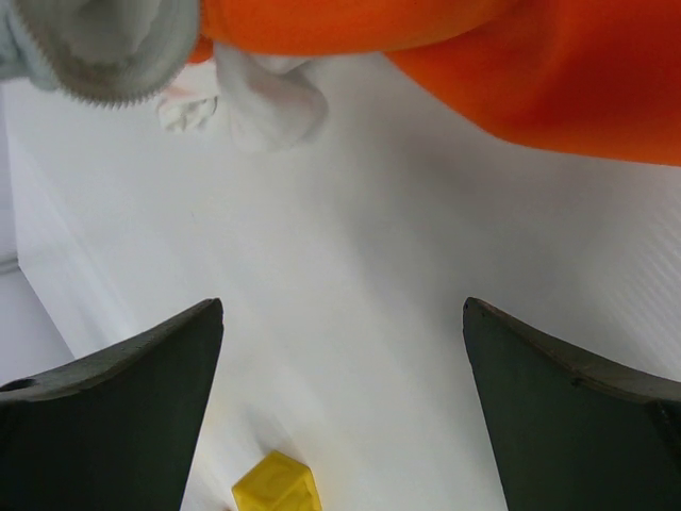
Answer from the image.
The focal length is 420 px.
Which is the more distant of the spot at <66, 115> and the spot at <21, 361>? Answer: the spot at <21, 361>
Find the distance between the spot at <635, 21> and the camera. Answer: 5.1 in
Camera distance of the spot at <434, 38>? Answer: 4.6 in
